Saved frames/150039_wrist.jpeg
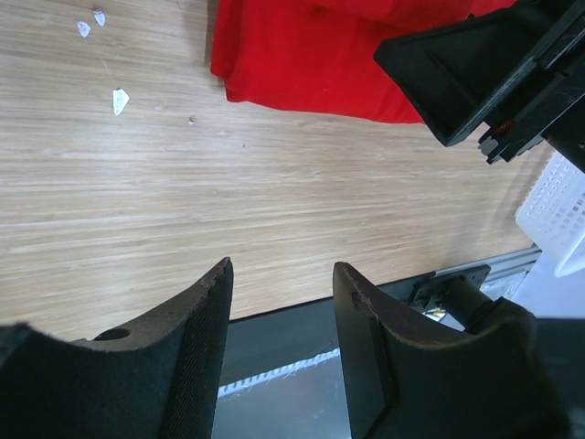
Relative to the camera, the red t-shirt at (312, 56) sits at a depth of 8.9 inches.
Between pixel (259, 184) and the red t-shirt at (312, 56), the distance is 4.5 inches.
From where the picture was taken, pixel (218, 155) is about 10.7 inches away.
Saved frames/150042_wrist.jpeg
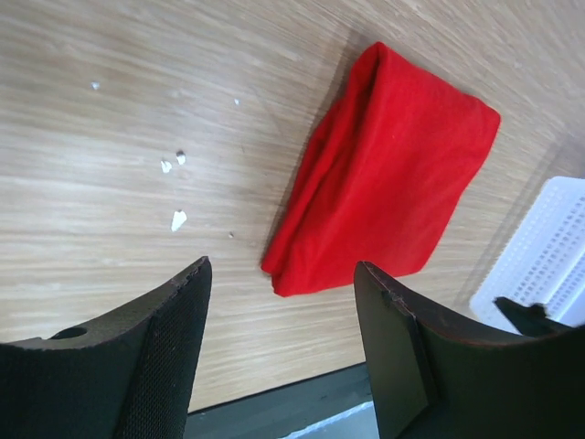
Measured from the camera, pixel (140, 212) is 9.1 inches away.
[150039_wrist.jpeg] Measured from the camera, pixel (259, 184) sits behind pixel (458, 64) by 4.8 inches.
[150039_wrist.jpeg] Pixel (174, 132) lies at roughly 9.7 inches from the camera.
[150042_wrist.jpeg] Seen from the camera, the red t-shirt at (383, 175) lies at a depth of 11.8 inches.
